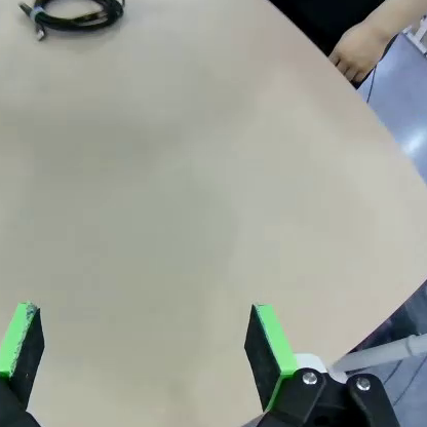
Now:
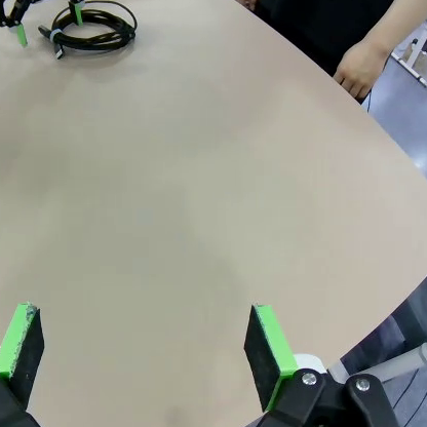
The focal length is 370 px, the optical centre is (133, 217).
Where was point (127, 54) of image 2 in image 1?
[115, 34]
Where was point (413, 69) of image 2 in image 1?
[420, 43]
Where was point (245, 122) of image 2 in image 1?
[236, 115]
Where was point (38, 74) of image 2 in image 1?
[18, 58]
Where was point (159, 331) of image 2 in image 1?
[131, 346]
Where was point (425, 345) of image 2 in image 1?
[412, 337]
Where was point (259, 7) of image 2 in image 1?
out of view
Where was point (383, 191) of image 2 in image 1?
[378, 196]
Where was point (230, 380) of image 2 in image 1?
[200, 397]
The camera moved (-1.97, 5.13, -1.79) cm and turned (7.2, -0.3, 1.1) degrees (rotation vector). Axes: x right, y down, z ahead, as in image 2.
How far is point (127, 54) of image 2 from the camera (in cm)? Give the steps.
Same point in image 1: (115, 34)
Lens distortion: too large to triangulate
Depth: about 52.3 cm
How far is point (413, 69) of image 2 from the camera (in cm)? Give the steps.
Same point in image 1: (420, 43)
Lens distortion: too large to triangulate
Depth: about 235.2 cm
